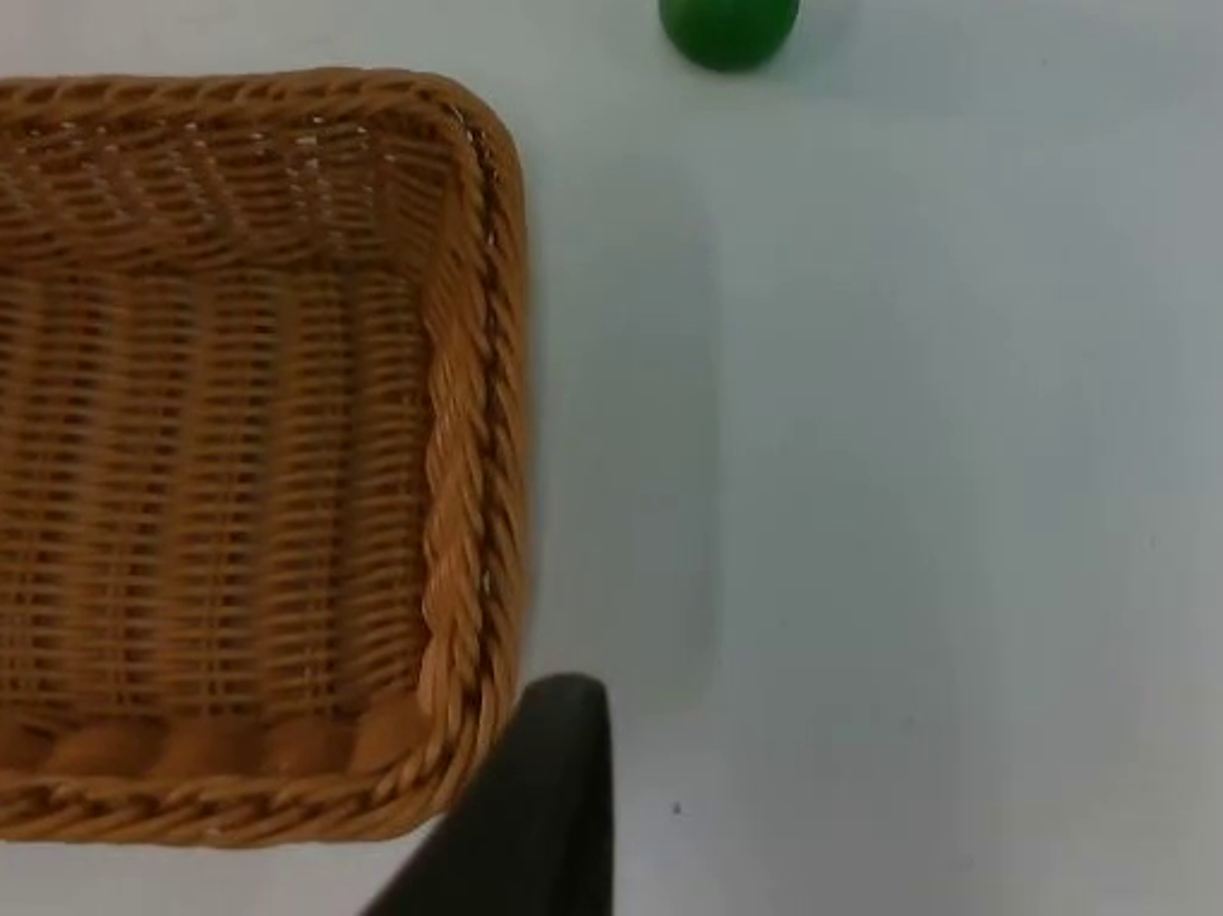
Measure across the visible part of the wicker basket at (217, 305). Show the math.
Actual size ~ 19.3 cm
Edge pixels: (217, 80), (217, 845)
Apparent size = 845 - 80 = 765 px
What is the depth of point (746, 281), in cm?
43.4
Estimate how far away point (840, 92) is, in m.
0.461
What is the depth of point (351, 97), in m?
0.382
